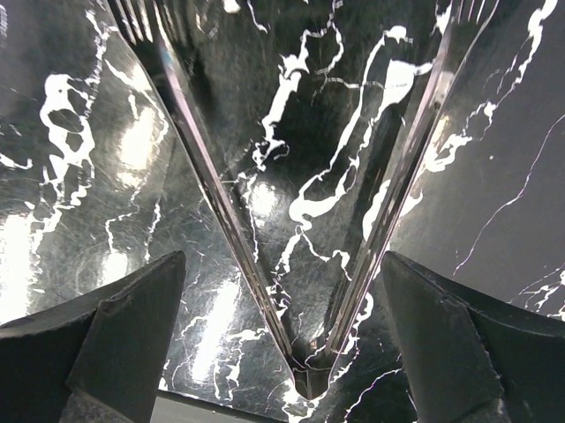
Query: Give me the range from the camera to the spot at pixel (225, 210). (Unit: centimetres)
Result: 18.7 cm.
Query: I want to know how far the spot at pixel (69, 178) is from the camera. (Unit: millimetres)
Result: 181 mm.
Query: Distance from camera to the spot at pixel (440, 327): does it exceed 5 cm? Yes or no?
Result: Yes.
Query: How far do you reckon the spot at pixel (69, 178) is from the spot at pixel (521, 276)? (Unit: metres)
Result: 0.260 m.
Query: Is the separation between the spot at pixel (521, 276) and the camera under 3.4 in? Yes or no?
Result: No.
